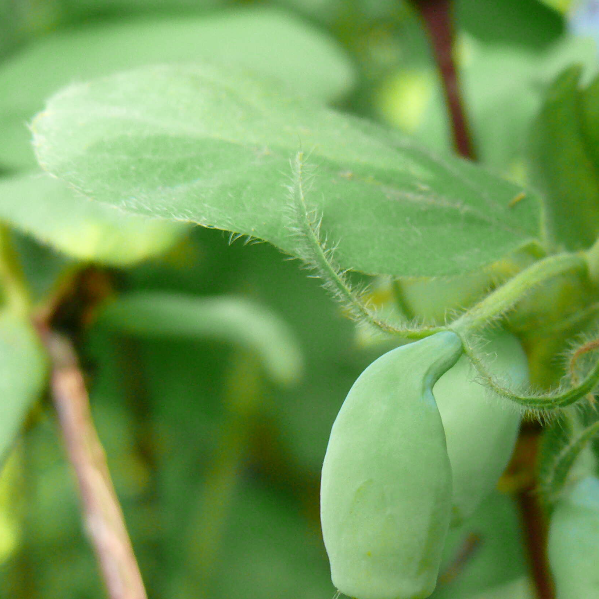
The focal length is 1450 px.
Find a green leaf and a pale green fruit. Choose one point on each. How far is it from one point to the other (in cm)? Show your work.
Green leaf: at (280, 171), depth ≈ 8.5 cm
Pale green fruit: at (388, 477), depth ≈ 7.7 cm
Gap in the image plane ≈ 1.9 cm
Depth gap = 8.5 − 7.7 = 0.8 cm
Straight-line distance = √(gap in the image plane² + depth gap²) = √(1.9² + 0.8²) = 2.1 cm
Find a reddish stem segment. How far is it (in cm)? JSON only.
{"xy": [448, 67], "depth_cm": 12.2}
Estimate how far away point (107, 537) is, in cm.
10.4
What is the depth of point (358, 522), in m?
0.078
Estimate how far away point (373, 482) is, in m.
0.077
